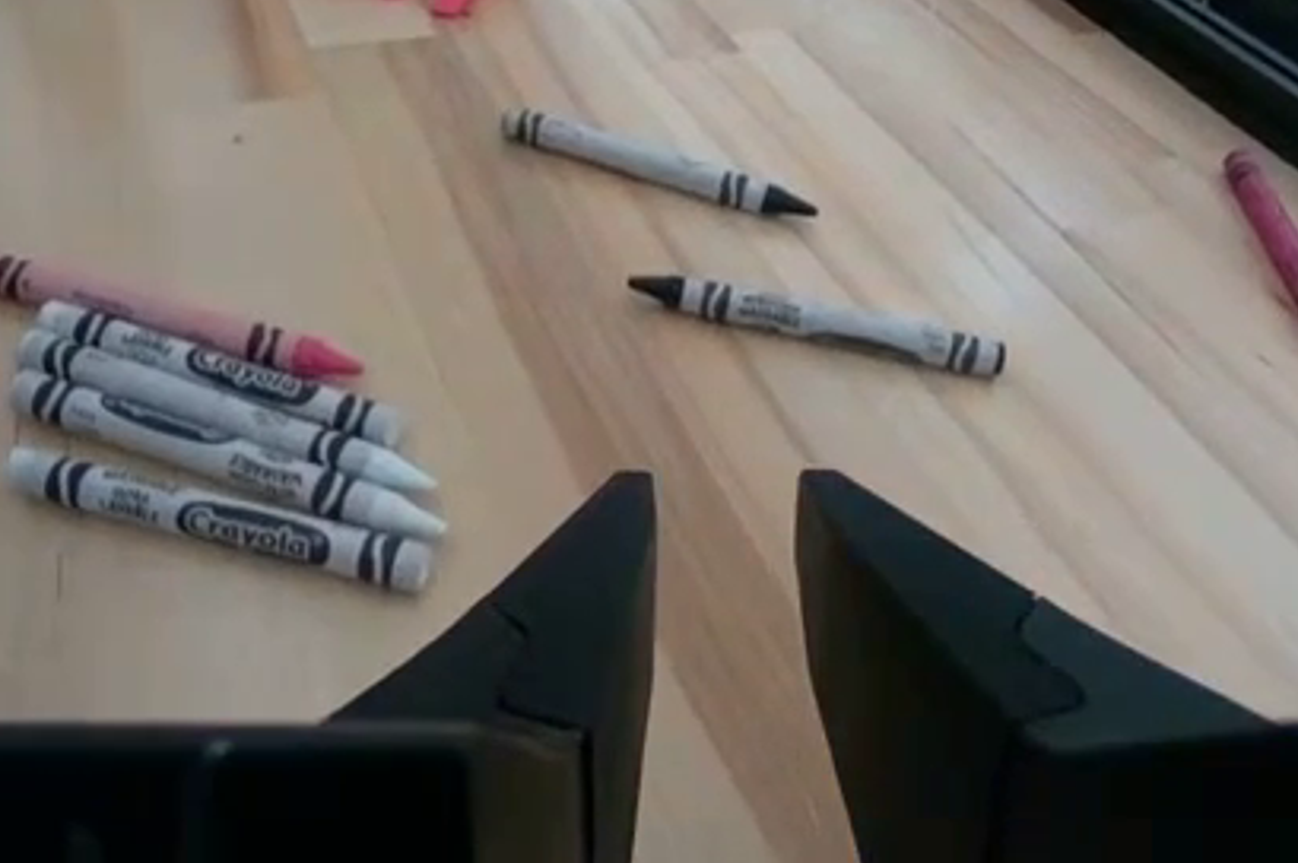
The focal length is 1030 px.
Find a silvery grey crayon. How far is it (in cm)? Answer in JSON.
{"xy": [541, 131], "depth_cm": 29.0}
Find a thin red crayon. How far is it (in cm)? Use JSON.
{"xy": [1248, 179], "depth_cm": 32.0}
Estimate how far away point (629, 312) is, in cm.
24.9
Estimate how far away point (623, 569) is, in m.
0.08
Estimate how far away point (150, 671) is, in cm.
17.0
